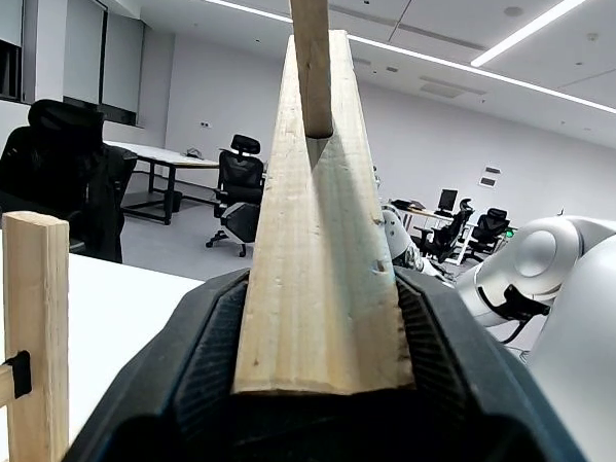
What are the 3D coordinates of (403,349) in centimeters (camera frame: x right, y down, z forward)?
(2.2, 2.7, 7.0)

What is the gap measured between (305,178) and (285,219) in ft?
0.065

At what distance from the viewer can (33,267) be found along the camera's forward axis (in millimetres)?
202

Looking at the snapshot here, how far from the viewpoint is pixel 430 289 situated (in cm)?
7.3

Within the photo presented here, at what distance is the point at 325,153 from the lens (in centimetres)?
11.7

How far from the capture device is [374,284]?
0.265ft

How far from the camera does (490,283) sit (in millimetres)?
317

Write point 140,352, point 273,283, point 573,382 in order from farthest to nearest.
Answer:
1. point 573,382
2. point 273,283
3. point 140,352

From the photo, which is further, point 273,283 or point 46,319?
point 46,319

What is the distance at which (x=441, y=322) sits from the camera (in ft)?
0.201

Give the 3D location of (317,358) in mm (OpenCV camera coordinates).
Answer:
(2, 29, 69)

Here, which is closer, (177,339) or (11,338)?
(177,339)

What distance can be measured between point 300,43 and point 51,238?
0.203 meters

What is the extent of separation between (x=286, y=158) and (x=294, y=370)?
0.076 m

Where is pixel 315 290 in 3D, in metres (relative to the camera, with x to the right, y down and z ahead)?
(0.002, 0.016, 0.080)

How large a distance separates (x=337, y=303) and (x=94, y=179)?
4.523 ft

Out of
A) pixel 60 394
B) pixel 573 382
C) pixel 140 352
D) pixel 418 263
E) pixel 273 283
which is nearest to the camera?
pixel 140 352

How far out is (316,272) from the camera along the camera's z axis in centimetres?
8.4

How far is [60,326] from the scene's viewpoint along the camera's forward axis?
0.722ft

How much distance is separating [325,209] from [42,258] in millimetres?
205

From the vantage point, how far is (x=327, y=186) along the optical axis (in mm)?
106

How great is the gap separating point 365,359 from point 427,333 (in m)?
0.015

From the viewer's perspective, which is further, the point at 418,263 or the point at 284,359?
the point at 418,263
